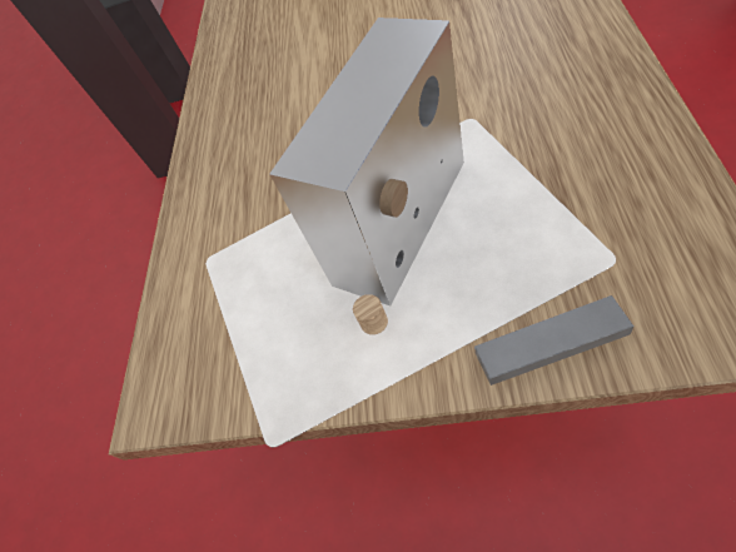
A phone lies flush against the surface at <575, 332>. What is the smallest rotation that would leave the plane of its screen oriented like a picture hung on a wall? 90°
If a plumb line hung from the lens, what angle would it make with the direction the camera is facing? 35°
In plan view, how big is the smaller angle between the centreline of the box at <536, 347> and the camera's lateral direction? 17°
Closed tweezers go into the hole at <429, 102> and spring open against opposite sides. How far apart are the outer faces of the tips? 1.7 inches
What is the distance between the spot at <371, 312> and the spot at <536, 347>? 5.7 inches
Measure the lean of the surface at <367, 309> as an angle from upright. 90°
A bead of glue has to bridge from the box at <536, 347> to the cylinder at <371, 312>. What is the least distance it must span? 3.4 inches
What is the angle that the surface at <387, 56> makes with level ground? 0°
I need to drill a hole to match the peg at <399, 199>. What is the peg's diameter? 1.2 inches
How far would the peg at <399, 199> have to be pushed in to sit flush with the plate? 0.4 inches
